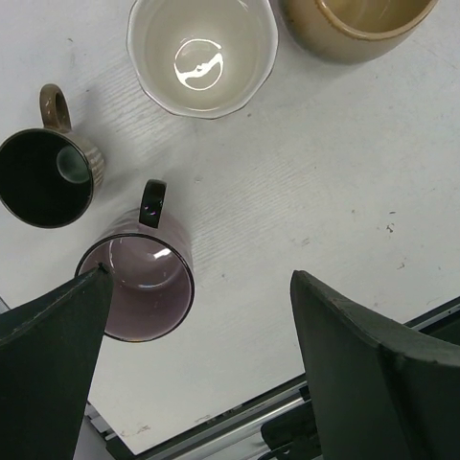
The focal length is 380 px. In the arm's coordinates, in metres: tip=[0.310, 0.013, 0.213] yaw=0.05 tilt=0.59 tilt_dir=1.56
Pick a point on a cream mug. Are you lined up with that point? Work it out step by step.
Cream mug: pixel (203, 53)
Going straight down, the gripper lands at: (200, 188)
Offset right in the image: about 0.004 m
Offset up in the image: about 0.113 m
Image right, in the arm's axes = (cos(yaw), sin(yaw)) = (cos(0.05), sin(0.05)) = (0.999, 0.050)
Image up, in the arm's axes = (-sin(yaw), cos(yaw)) = (-0.050, 0.999)
Move = offset right * image right + offset up * image up = 0.004 * (0.999, 0.050) + 0.113 * (-0.050, 0.999) = (-0.002, 0.113) m
New position = tip + move = (0.310, 0.013) + (-0.002, 0.113) = (0.308, 0.126) m
Distance to move = sqrt((-0.002)^2 + 0.113^2) = 0.113 m
Lined up (within 0.02 m)? 0.113 >= 0.02, so no
